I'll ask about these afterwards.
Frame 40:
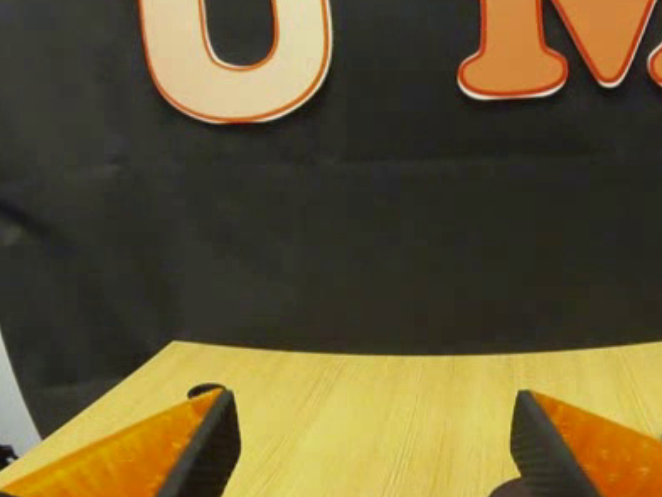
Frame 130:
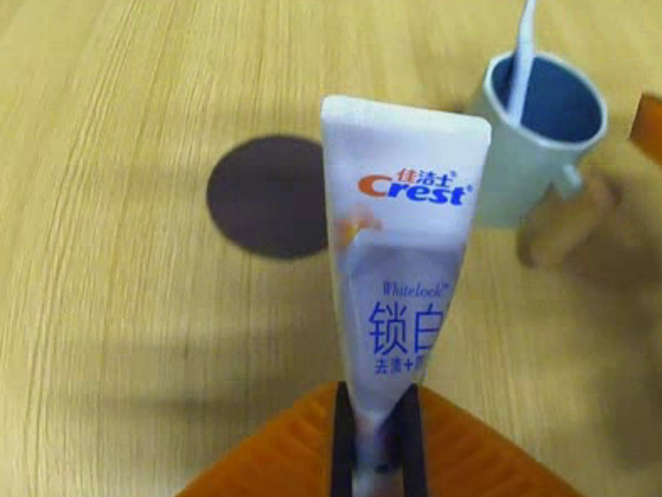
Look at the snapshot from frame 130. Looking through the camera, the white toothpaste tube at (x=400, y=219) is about 131 millimetres away.
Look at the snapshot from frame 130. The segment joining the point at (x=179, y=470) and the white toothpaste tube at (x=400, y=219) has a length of 204 millimetres.
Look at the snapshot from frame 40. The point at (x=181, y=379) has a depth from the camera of 647 millimetres.
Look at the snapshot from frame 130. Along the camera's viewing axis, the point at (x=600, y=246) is 337 millimetres out.
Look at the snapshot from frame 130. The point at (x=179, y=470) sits 248 millimetres from the camera.
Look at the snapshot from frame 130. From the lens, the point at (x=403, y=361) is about 145 millimetres away.
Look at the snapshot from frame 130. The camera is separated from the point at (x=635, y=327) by 311 millimetres.
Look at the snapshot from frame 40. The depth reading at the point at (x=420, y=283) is 637 millimetres.
